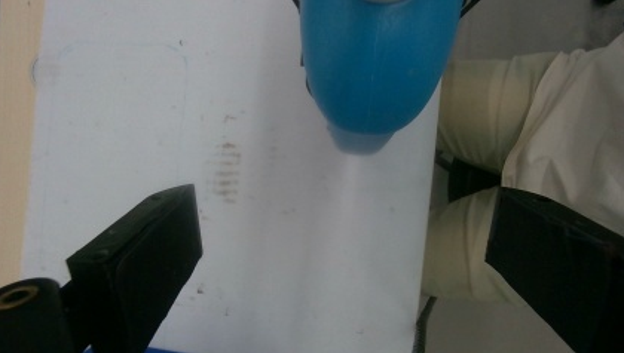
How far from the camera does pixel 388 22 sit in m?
0.09

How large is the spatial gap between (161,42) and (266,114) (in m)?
0.16

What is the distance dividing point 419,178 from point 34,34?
0.52 meters

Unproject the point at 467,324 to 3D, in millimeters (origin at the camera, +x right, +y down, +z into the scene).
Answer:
(455, 433, 941)

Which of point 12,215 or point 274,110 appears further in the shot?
point 12,215

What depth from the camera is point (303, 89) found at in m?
0.38

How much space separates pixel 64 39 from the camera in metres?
0.41

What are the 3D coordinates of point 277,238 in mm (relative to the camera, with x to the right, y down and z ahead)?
(-41, 73, 382)

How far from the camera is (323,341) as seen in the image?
1.237 ft

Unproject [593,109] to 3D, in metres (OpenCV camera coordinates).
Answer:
(0.356, -0.086, 0.406)

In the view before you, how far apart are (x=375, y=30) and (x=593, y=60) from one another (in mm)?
507

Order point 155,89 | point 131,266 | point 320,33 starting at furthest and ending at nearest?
point 155,89, point 320,33, point 131,266

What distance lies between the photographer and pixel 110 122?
0.41 m

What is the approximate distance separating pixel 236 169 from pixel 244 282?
0.14m

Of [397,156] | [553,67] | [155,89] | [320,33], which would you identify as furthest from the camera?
[553,67]

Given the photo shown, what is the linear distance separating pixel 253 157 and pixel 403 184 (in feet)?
0.58

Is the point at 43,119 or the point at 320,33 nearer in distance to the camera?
the point at 320,33

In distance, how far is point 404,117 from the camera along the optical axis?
0.12 m

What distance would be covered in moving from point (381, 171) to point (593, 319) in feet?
1.02

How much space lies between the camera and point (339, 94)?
0.11 meters

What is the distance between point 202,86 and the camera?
1.289ft

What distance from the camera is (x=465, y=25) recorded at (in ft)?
3.36

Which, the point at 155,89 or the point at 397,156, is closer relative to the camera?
the point at 397,156
